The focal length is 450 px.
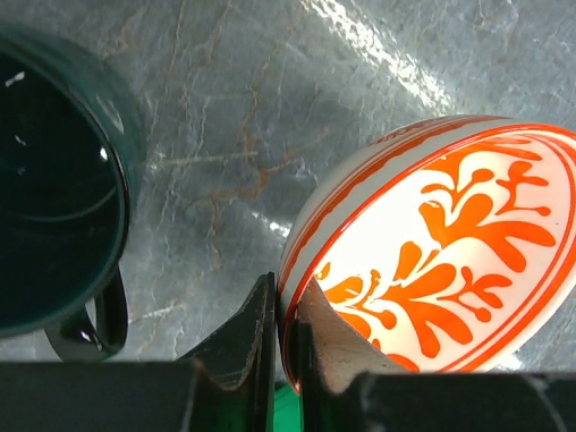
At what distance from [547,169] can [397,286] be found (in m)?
0.073

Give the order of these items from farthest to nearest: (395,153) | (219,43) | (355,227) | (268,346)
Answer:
(219,43)
(355,227)
(395,153)
(268,346)

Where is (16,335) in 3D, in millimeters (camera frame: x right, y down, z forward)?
(-80, 35, 131)

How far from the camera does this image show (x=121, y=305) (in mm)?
182

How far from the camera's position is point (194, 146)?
206mm

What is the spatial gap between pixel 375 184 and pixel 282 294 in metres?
0.038

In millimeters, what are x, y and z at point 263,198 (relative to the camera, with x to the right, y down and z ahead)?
(-12, -8, 221)

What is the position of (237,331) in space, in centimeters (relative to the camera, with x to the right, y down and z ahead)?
(-1.1, 2.5, 9.4)

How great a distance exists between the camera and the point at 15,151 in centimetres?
18.9

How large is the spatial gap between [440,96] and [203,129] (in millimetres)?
116

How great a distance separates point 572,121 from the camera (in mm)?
239

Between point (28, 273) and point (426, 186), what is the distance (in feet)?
0.485

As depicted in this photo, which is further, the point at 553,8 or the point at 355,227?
the point at 553,8

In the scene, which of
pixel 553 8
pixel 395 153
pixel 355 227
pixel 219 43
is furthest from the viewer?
pixel 553 8

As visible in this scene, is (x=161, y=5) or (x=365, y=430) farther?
(x=161, y=5)

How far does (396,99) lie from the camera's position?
0.708 feet

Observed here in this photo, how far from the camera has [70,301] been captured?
0.434 ft

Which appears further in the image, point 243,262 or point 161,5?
point 243,262

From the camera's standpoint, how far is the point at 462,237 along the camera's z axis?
0.178 metres

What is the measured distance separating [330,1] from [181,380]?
19.4cm

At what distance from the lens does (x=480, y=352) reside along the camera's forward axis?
0.173 m

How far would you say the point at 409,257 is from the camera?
18.3cm

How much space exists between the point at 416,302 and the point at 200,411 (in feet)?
0.538
